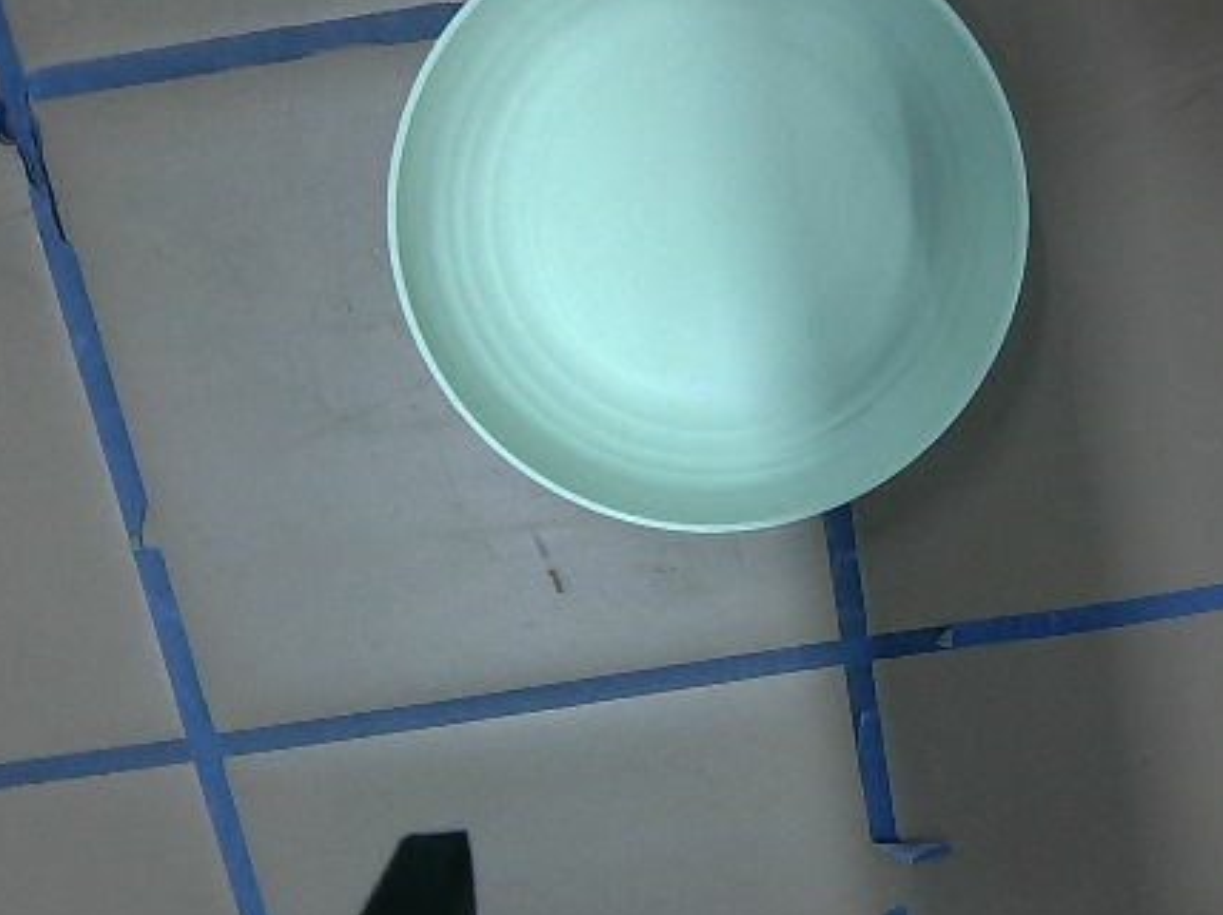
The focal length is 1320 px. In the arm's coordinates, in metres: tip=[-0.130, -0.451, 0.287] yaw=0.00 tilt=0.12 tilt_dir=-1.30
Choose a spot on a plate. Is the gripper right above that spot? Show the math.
Plate: pixel (705, 212)
Going straight down, the gripper lands at: (780, 365)
Gap right in the picture ~ -0.023 m
Gap up in the picture ~ 0.053 m
Picture right, in the arm's axes = (cos(yaw), sin(yaw)) = (cos(0.00), sin(0.00)) = (1.000, 0.000)
Picture up, in the arm's axes = (-sin(yaw), cos(yaw)) = (0.000, 1.000)
Move = gap right * picture right + gap up * picture up = -0.023 * (1.000, 0.000) + 0.053 * (0.000, 1.000) = (-0.023, 0.053) m
Goal = tip + move = (-0.130, -0.451) + (-0.023, 0.053) = (-0.153, -0.398) m
Distance to move = sqrt((-0.023)**2 + 0.053**2) = 0.058 m
Lined up (within 0.02 m)? 0.058 >= 0.02, so no
